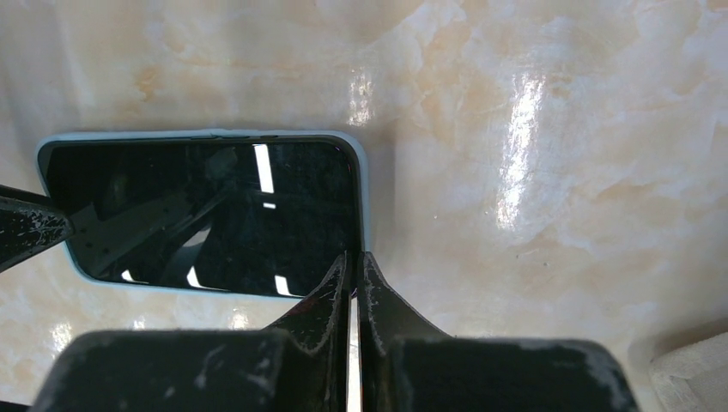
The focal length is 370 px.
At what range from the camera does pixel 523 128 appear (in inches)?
5.62

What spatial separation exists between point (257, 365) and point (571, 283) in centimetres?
16.5

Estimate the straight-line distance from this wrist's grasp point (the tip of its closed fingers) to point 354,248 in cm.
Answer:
1.0

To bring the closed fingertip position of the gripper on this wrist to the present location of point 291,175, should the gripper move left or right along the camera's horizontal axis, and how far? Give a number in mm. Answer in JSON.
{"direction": "left", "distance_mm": 26}

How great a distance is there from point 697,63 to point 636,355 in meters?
0.126

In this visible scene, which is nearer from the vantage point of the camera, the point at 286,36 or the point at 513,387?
the point at 513,387

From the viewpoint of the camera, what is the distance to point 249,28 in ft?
0.473

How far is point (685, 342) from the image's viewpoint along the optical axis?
16.3 cm

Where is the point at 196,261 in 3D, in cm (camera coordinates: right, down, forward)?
(-7.9, 2.5, 17.4)

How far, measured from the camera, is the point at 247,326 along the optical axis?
19.6cm

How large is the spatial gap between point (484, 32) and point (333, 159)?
7.2 centimetres

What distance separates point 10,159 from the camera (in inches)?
7.10

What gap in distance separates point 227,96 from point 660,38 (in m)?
0.162

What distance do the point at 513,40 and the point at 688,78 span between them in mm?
62

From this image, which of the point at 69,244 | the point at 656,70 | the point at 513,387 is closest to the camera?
the point at 513,387

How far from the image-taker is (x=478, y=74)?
139 millimetres

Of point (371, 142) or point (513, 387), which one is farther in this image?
point (371, 142)

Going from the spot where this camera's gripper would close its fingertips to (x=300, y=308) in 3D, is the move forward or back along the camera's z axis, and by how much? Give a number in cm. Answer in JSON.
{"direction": "back", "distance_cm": 6.1}

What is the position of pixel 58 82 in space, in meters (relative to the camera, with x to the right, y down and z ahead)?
(-0.136, -0.056, 0.163)

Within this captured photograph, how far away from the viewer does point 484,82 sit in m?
0.139

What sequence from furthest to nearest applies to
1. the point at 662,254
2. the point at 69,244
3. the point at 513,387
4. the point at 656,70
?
the point at 69,244, the point at 662,254, the point at 656,70, the point at 513,387

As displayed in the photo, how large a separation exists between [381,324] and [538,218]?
0.104 m

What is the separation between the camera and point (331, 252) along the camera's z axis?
0.161 meters

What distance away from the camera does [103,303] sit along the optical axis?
0.673 ft

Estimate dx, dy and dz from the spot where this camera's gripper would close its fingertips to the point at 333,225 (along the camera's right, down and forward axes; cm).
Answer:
(-0.9, -1.3, 0.7)

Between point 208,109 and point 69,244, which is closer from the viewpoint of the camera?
point 208,109

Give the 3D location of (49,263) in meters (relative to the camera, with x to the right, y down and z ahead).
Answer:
(-0.172, 0.030, 0.201)
